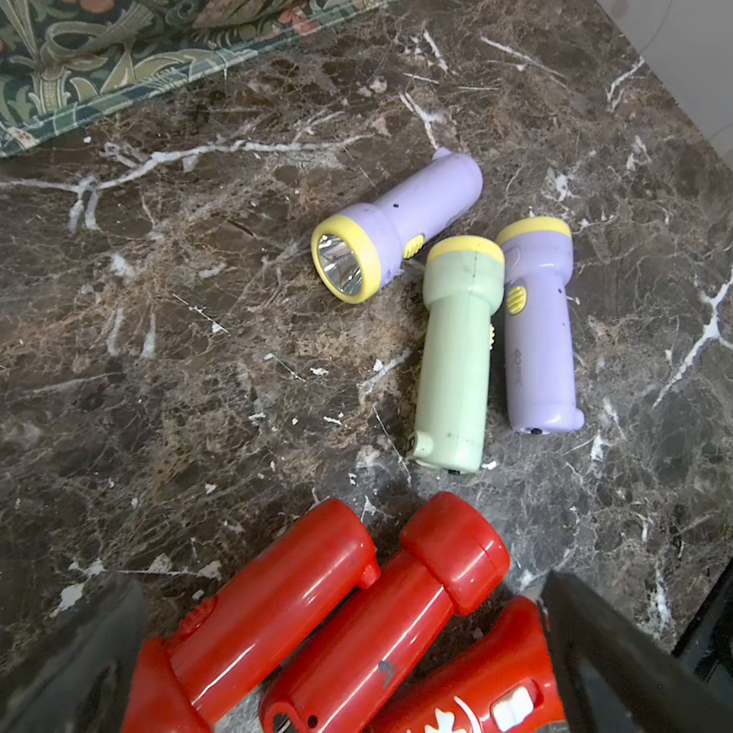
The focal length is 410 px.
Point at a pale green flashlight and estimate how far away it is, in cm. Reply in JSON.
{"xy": [463, 266], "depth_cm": 22.5}
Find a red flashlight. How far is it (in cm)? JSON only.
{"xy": [451, 563], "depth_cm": 18.0}
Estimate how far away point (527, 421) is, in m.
0.23
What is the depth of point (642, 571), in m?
0.25
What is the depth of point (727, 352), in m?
0.33
